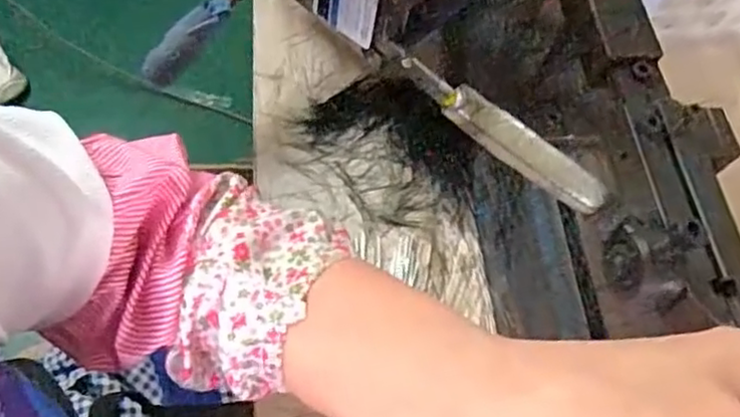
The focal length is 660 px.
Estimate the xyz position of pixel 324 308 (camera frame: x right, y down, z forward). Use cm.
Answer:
(-1.9, 3.9, 26.5)

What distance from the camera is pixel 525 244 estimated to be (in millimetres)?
443

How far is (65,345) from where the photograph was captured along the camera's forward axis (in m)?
0.313

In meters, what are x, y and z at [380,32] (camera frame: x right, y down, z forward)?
(0.005, -0.123, 0.456)

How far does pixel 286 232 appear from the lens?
11.46 inches

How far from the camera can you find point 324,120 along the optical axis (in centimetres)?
52.0

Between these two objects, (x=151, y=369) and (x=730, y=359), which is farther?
(x=151, y=369)

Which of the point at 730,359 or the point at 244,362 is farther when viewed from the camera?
the point at 244,362

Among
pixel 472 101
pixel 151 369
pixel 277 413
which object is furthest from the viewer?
pixel 151 369

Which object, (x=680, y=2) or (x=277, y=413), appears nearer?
(x=277, y=413)

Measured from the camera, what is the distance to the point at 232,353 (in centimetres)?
28.0

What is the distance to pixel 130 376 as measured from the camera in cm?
46.6

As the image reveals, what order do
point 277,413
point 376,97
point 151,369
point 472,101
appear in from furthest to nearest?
point 376,97
point 151,369
point 277,413
point 472,101

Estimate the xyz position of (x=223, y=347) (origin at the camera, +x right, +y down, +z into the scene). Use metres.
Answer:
(-0.063, 0.058, 0.278)

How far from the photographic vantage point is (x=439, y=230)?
0.494 meters

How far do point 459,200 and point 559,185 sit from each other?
18.9cm

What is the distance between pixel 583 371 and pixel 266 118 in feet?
1.175

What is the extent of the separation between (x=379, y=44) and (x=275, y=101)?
4.19 inches

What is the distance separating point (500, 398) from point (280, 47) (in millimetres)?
399

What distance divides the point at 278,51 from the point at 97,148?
27.2cm

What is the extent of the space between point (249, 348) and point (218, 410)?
0.773 ft

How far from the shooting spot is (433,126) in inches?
20.72

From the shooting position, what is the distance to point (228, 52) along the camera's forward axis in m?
0.642
